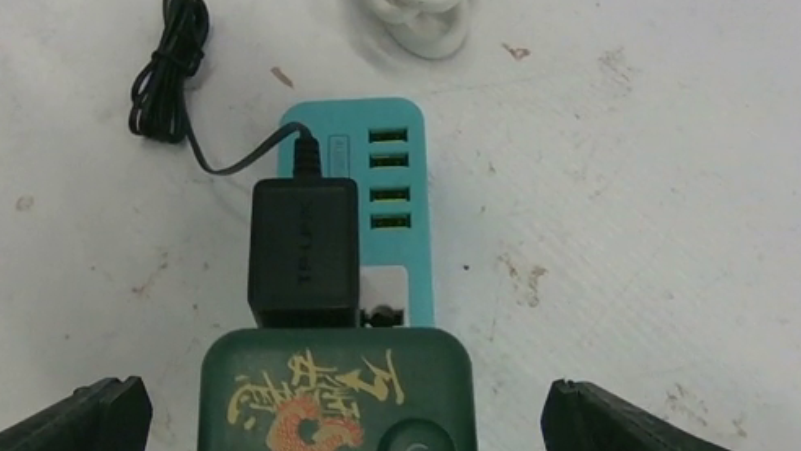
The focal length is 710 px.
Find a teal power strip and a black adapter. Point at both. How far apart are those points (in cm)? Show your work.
Teal power strip: pixel (370, 131), depth ~ 23.4 cm
Black adapter: pixel (303, 240), depth ~ 16.6 cm
Difference across the image ~ 4.6 cm
Depth difference = 23.4 - 16.6 = 6.8 cm
Total distance = sqrt(difference across the image**2 + depth difference**2) = sqrt(4.6**2 + 6.8**2) = 8.2 cm
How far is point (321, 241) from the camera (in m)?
0.17
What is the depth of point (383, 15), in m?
0.26
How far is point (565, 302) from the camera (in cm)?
24.1
